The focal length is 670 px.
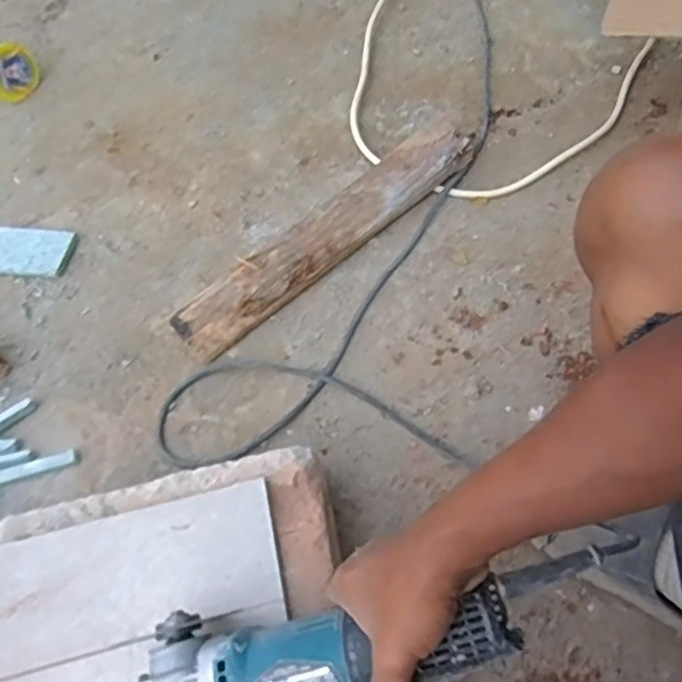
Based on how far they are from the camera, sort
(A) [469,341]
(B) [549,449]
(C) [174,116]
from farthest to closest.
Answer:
1. (C) [174,116]
2. (A) [469,341]
3. (B) [549,449]

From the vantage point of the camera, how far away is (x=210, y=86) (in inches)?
35.91

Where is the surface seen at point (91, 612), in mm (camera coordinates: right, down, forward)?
(-187, 204, 555)

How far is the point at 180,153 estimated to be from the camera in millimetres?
873

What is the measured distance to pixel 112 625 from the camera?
548 mm

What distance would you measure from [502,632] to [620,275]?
0.226 metres

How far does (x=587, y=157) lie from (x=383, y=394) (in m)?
0.389

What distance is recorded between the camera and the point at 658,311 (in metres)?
0.351

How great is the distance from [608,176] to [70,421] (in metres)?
0.595

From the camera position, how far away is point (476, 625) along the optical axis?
41.7 cm

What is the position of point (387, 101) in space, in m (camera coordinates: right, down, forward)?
(0.062, -0.317, 0.858)

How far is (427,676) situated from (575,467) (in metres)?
0.173

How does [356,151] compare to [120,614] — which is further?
[356,151]

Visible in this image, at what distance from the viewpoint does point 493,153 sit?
0.816m

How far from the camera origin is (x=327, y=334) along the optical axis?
74.1 cm

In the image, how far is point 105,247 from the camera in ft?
2.697

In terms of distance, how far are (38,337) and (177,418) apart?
0.197 meters

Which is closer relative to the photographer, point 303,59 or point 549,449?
point 549,449

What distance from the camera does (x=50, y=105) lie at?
0.939m

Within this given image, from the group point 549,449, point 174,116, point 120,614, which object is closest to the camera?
point 549,449

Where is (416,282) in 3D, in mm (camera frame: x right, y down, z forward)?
(87, -67, 749)

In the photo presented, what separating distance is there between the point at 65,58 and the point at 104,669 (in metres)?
0.809
